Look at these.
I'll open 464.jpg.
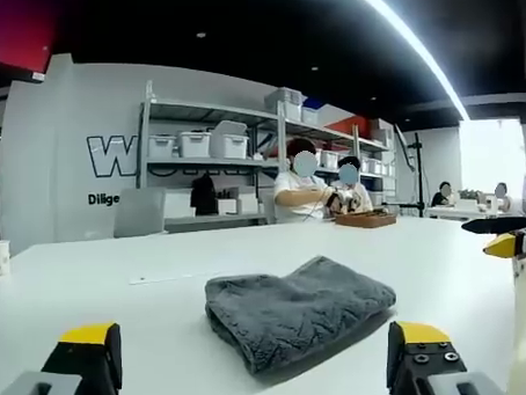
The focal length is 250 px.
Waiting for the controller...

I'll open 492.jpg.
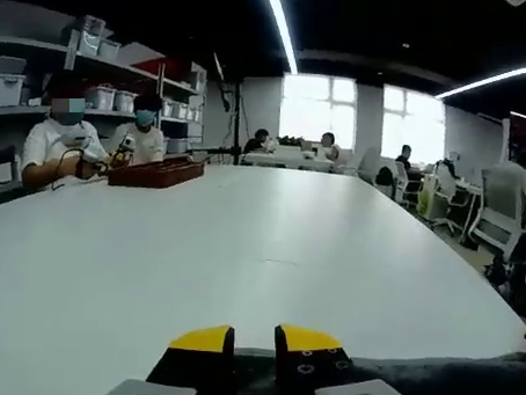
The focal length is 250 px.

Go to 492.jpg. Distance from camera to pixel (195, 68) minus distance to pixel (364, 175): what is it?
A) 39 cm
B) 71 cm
B)
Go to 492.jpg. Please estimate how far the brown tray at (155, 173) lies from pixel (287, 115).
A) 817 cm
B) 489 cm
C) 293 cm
B)
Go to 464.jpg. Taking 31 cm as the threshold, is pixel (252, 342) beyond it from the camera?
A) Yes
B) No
B)
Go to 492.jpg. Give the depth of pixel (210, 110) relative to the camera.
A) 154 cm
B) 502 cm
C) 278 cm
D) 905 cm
B)
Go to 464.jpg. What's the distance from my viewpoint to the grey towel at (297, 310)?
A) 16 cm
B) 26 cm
B)
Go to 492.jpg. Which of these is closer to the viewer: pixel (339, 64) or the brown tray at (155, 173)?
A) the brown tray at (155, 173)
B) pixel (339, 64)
A)
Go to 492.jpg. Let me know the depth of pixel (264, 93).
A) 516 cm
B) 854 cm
A)
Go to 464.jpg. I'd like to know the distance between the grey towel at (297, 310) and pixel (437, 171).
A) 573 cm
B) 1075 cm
A)
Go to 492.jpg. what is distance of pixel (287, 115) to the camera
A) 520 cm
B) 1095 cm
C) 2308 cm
A)
